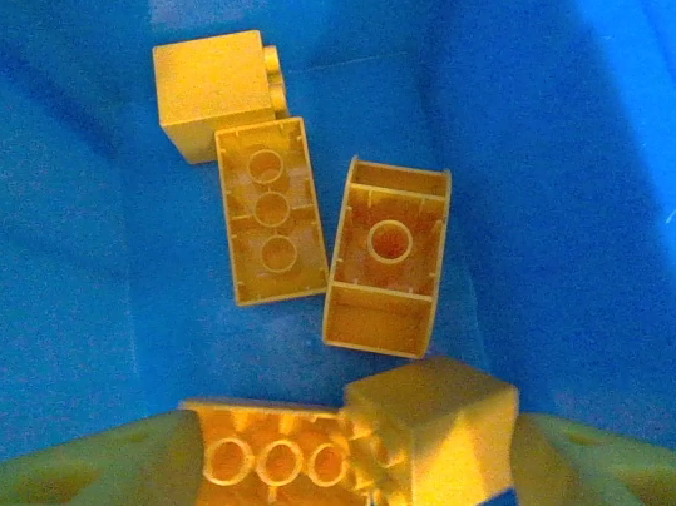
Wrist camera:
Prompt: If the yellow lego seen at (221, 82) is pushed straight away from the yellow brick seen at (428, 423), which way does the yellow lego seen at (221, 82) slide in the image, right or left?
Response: Left.

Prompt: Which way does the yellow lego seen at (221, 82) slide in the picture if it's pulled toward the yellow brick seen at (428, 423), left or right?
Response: Right.

